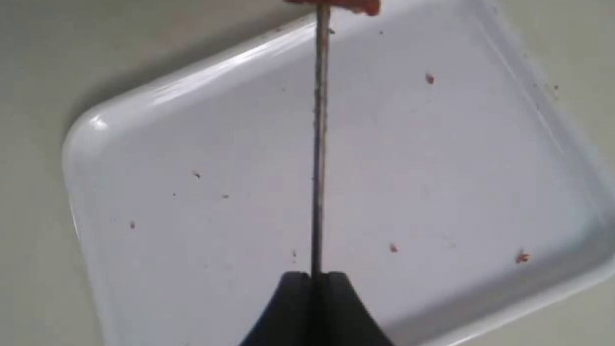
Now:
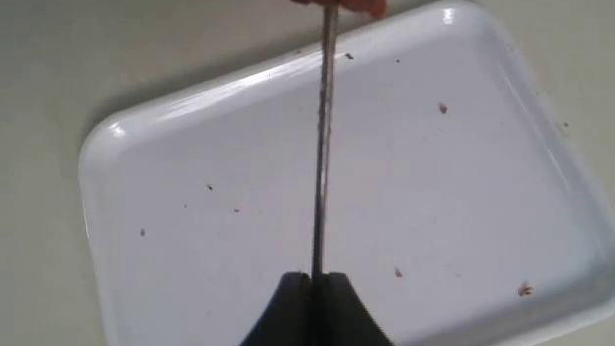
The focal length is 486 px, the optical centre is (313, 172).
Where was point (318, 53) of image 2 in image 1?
[300, 30]
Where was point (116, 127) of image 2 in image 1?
[98, 119]
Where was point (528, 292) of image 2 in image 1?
[525, 258]
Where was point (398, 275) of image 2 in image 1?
[393, 250]
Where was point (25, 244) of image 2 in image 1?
[15, 244]
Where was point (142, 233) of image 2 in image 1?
[132, 226]
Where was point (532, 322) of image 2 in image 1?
[530, 289]
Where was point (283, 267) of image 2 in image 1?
[277, 250]
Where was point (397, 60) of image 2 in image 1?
[382, 32]
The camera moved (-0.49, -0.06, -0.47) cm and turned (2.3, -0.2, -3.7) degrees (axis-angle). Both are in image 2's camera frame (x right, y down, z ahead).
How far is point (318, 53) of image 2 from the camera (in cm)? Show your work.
Match in image 1: (300, 30)
Lens distortion: small
With the camera's turn undone = (300, 30) rotated by (-2.3, 0.2, 3.7) degrees = (310, 50)
Disparity in x = 310 - 318 = -8 px, too small to triangulate
Estimated depth ≈ 29.5 cm
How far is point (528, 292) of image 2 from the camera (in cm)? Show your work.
Match in image 1: (525, 258)
Lens distortion: small
With the camera's turn undone = (525, 258) rotated by (-2.3, 0.2, 3.7) degrees = (522, 292)
Disparity in x = 522 - 528 = -6 px, too small to triangulate
Estimated depth ≈ 23.9 cm
